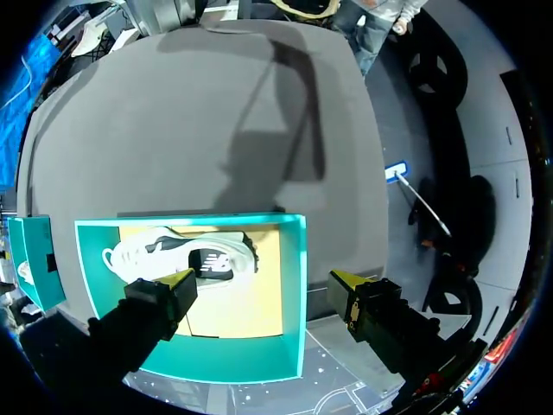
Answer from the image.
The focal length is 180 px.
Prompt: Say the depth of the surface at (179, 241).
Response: 25.8 cm.

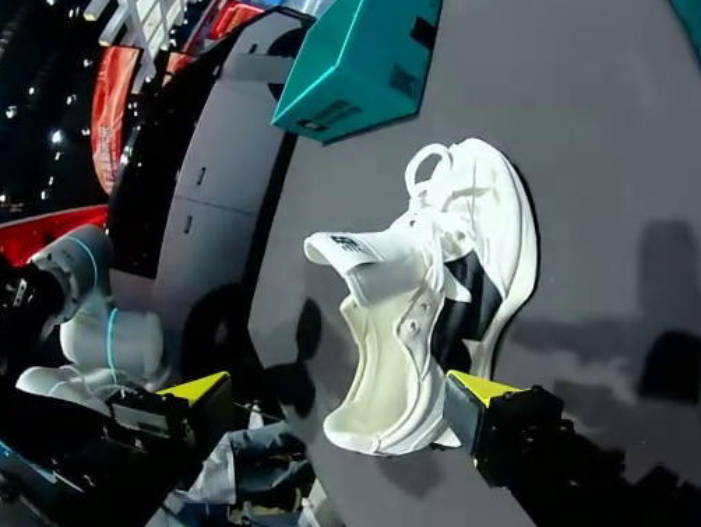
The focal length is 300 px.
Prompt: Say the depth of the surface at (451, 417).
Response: 10.2 cm.

